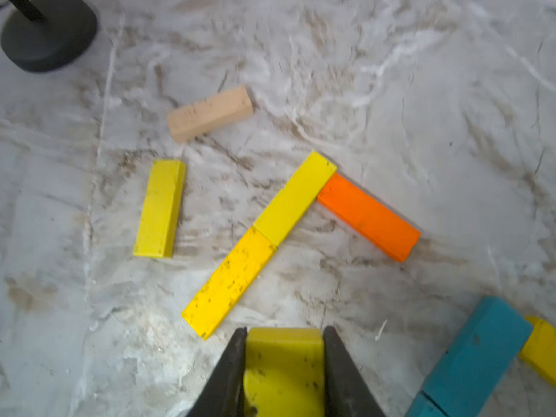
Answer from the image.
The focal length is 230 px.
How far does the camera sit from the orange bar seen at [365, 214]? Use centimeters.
20.7 cm

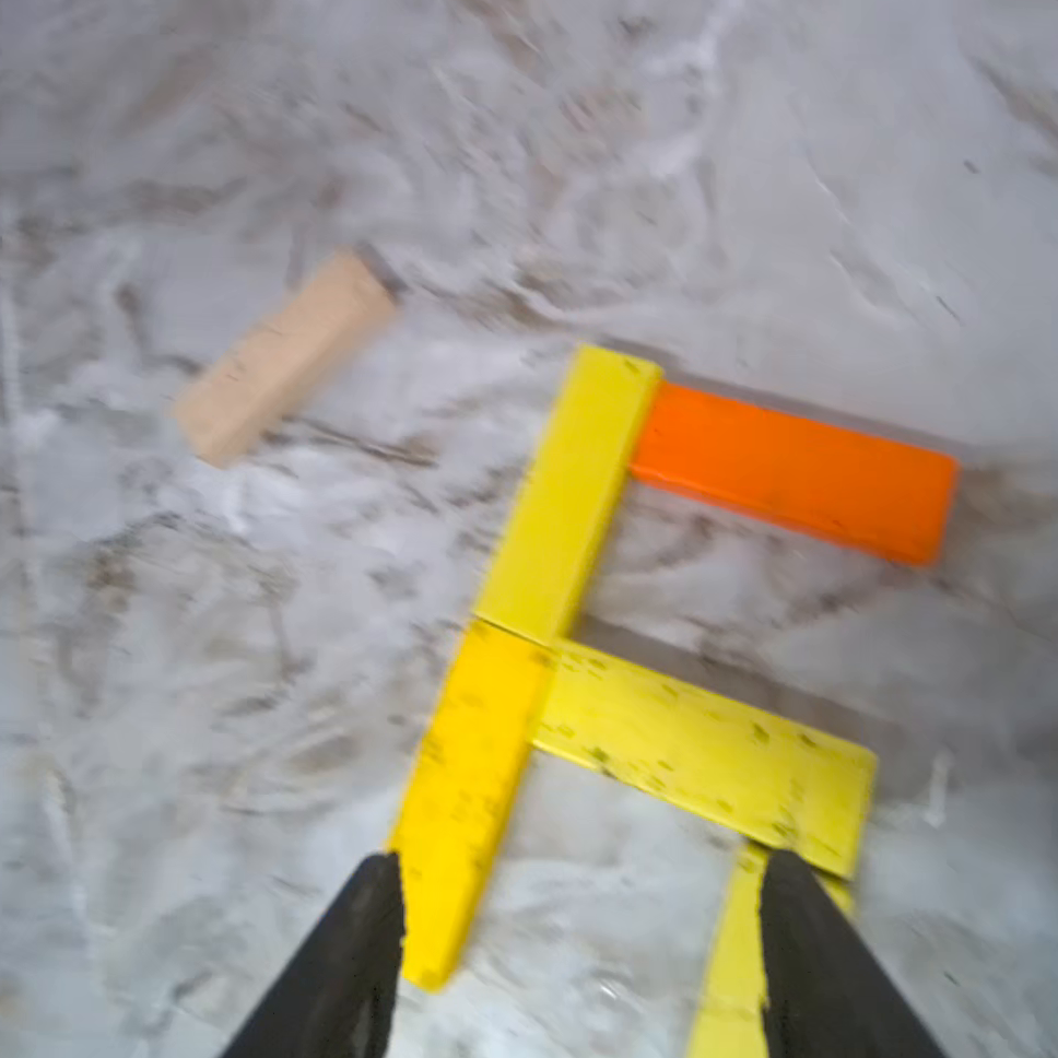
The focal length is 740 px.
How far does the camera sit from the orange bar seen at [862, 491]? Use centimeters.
20.8 cm

